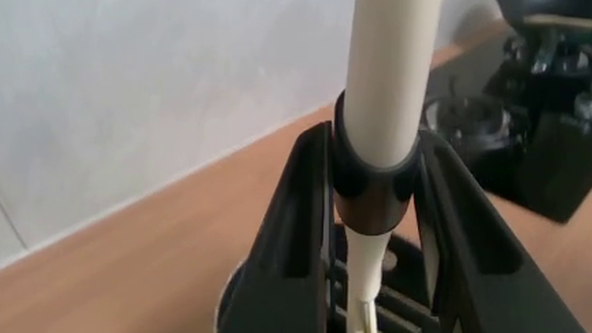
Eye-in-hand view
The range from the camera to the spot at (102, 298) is 0.534 m.
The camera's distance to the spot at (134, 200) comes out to 0.687 m.
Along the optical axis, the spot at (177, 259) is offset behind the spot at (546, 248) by 0.099 m.
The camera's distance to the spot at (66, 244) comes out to 0.616 m.
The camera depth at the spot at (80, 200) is 0.663 m.
